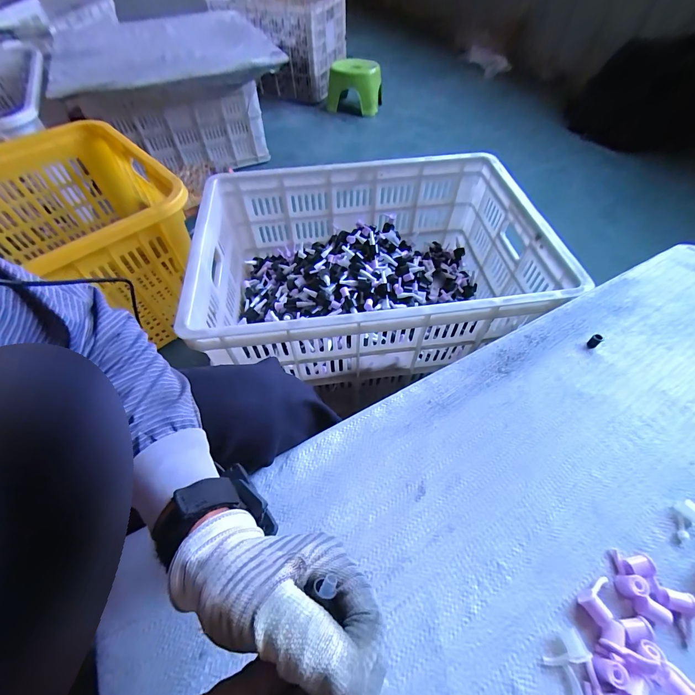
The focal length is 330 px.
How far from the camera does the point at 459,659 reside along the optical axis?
271 millimetres

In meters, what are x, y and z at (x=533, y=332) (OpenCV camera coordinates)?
(0.263, -0.021, 0.459)

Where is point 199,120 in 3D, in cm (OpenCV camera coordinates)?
(-63.5, -97.1, 139.2)

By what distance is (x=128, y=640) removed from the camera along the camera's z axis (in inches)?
11.09

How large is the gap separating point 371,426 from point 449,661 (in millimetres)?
211

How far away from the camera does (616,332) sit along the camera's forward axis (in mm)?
457

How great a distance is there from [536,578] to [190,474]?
0.321m

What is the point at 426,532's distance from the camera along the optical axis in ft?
1.059

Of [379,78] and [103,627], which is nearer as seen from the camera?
[103,627]

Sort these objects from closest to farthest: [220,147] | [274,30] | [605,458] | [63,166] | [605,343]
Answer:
[605,458] → [605,343] → [63,166] → [220,147] → [274,30]

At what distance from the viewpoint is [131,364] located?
0.282 m

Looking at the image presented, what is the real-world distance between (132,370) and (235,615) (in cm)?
21.0

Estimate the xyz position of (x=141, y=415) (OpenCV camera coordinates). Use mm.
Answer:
(-162, 54, 256)

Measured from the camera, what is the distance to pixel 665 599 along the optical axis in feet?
0.945

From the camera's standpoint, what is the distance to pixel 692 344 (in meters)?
0.442

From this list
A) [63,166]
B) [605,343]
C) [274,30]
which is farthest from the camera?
[274,30]

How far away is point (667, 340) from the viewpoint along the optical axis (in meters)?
0.448

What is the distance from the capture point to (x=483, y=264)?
0.842 metres

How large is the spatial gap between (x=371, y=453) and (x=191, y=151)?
1.573 metres

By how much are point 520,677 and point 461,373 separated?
286 millimetres

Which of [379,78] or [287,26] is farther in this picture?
[287,26]

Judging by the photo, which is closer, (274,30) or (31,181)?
(31,181)

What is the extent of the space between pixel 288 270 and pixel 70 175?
0.782 metres
